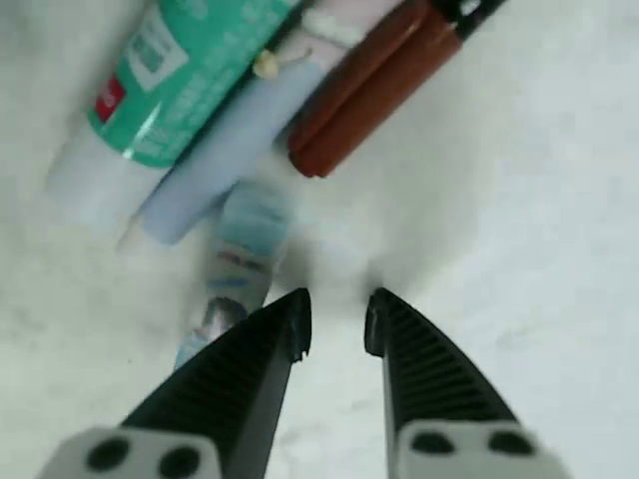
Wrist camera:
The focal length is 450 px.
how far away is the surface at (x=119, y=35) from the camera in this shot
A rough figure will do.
About 12 centimetres from the camera.
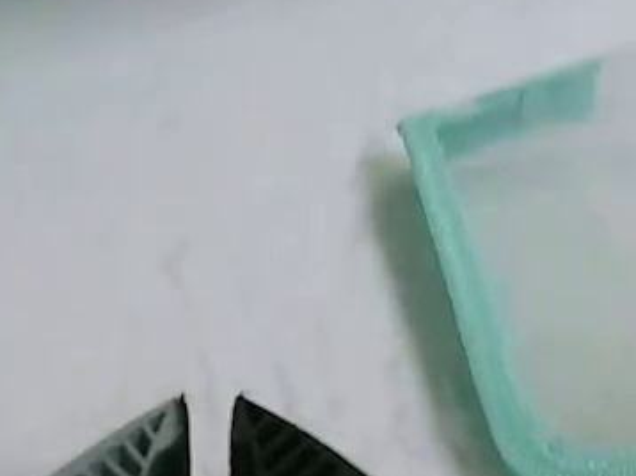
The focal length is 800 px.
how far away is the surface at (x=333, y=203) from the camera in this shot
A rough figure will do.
About 26 centimetres from the camera.
